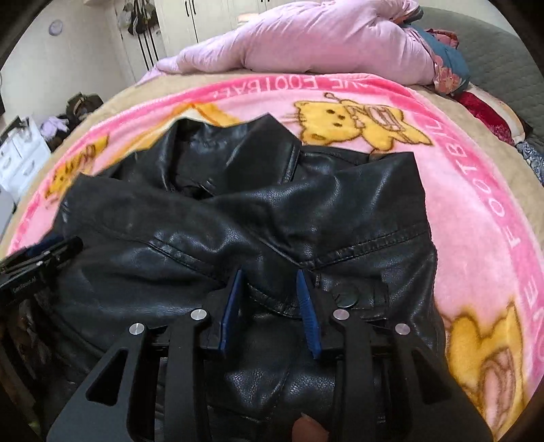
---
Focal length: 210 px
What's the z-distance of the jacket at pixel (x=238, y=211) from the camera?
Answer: about 12.6 cm
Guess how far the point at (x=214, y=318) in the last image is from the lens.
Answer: about 7.3 cm
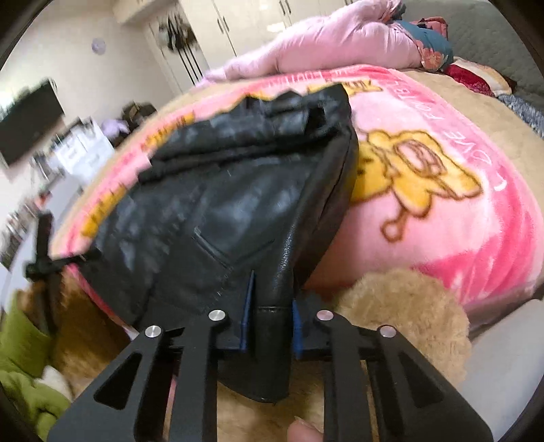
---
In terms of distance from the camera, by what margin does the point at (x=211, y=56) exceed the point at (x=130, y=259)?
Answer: about 178.7 cm
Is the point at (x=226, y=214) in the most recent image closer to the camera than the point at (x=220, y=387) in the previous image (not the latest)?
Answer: no
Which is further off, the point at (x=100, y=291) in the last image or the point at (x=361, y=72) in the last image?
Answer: the point at (x=361, y=72) in the last image
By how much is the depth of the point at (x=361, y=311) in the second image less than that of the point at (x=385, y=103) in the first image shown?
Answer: 19.4 cm
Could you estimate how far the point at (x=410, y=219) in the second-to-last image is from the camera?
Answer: about 11.2 cm
